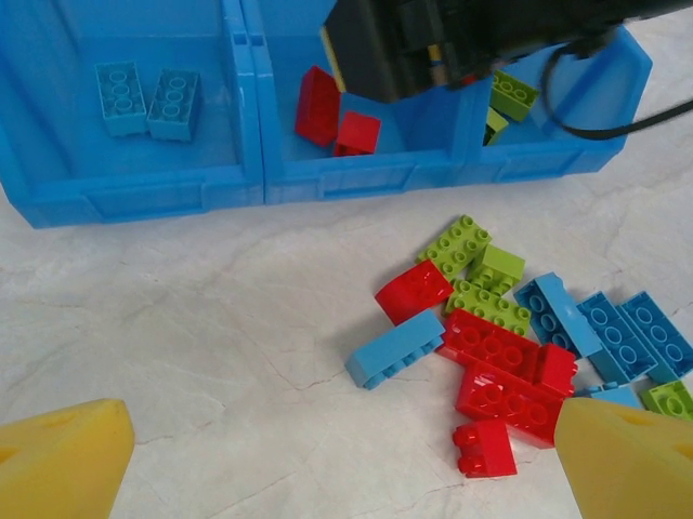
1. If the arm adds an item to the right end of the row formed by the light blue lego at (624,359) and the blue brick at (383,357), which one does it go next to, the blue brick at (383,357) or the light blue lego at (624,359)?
the light blue lego
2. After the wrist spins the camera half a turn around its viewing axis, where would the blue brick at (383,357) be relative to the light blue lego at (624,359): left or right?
right
